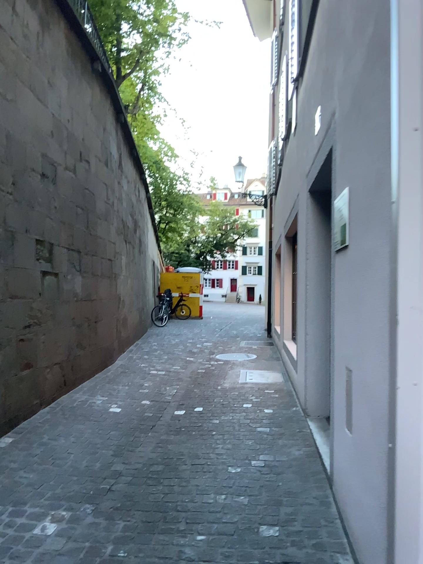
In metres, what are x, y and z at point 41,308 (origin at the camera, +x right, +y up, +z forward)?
(-1.67, -0.32, 4.59)

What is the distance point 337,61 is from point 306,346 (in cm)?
266

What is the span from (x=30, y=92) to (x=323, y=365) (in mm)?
3791

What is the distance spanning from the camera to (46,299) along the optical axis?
4715 mm

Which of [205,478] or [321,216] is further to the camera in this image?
[321,216]

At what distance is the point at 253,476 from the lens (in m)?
3.00

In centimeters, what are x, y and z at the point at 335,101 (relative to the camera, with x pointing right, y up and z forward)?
(72, 100, 268)

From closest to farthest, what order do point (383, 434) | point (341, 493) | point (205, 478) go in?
point (383, 434)
point (341, 493)
point (205, 478)

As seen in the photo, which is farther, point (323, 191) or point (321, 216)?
point (321, 216)

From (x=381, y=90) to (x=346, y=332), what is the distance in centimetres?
114

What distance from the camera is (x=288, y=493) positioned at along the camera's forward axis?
274 cm

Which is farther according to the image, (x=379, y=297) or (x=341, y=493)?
(x=341, y=493)

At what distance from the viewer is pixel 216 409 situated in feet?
14.7

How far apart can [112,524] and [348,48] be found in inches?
107

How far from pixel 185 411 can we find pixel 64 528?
207cm

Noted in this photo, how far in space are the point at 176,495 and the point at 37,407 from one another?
2100mm

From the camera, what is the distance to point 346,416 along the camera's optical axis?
2.30 meters

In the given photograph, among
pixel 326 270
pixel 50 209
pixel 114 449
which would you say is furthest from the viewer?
pixel 50 209

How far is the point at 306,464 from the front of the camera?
124 inches

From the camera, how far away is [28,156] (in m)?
4.41

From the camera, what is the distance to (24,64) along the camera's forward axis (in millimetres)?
4332

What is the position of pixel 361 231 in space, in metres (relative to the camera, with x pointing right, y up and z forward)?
(0.66, 0.20, 2.04)

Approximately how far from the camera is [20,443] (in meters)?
3.53
